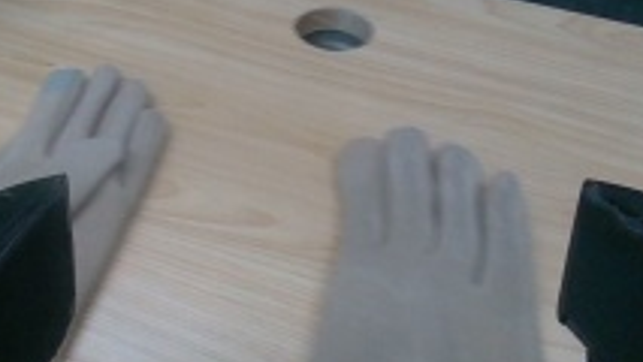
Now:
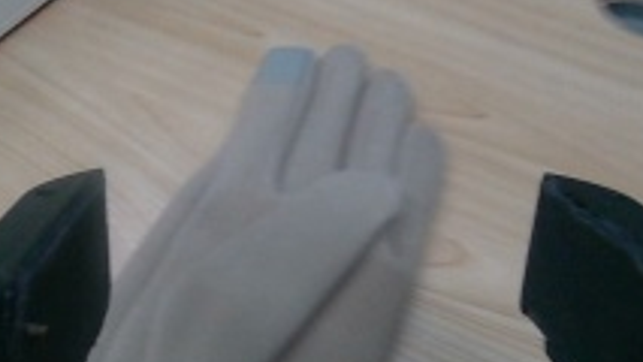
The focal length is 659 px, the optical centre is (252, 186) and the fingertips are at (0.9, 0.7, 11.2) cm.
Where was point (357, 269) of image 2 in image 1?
[93, 197]
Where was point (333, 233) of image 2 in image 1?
[79, 177]
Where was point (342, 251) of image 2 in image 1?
[83, 187]
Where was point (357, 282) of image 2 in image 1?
[94, 205]
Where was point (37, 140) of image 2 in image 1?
out of view
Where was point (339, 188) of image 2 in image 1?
[85, 149]
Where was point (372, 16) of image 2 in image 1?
[131, 45]
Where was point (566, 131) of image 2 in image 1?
[258, 110]
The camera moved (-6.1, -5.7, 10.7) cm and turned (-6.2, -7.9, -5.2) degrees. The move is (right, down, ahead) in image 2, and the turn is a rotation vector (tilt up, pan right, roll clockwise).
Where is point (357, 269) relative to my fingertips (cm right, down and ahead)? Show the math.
Same point in image 1: (93, 197)
Lens distortion: small
Without the rotation = (93, 197) rotated by (6.2, 7.9, 5.2) degrees = (189, 116)
Parallax in x = 189 − 357 = -168 px
Pixels from centre = 189 − 252 = -63 px
Depth = (focal length × move right − pixels from centre × move ahead) / parallax = (659 × (-6.1) − (-63) × 10.7) / (-168) = (-4019.9 − (-674.1)) / (-168) = -3345.8 / (-168) = 19.9 cm
Right of the camera = (x − centre x) × depth / focal length = (357 − 252) × 19.9 / 659 = 3.2 cm
Down from the camera = (y − centre y) × depth / focal length = (269 − 186) × 19.9 / 659 = 2.5 cm
From the fingertips = (right, down, depth) − fingertips = (3.2, 2.5, 19.9) − (0.9, 0.7, 11.2) = (2.3, 1.8, 8.7) cm
Would closing now pinch that exact spot? no
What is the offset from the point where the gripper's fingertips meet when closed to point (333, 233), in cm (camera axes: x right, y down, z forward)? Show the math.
Same point in image 1: (79, 177)
Lens distortion: small
Without the rotation = (79, 177) rotated by (6.2, 7.9, 5.2) degrees = (177, 95)
Parallax in x = 177 − 333 = -156 px
Pixels from centre = 177 − 252 = -75 px
Depth = (focal length × move right − pixels from centre × move ahead) / parallax = (659 × (-6.1) − (-75) × 10.7) / (-156) = (-4019.9 − (-802.5)) / (-156) = -3217.4 / (-156) = 20.6 cm
Right of the camera = (x − centre x) × depth / focal length = (333 − 252) × 20.6 / 659 = 2.5 cm
Down from the camera = (y − centre y) × depth / focal length = (233 − 186) × 20.6 / 659 = 1.5 cm
From the fingertips = (right, down, depth) − fingertips = (2.5, 1.5, 20.6) − (0.9, 0.7, 11.2) = (1.6, 0.8, 9.4) cm
Would closing now pinch that exact spot? no
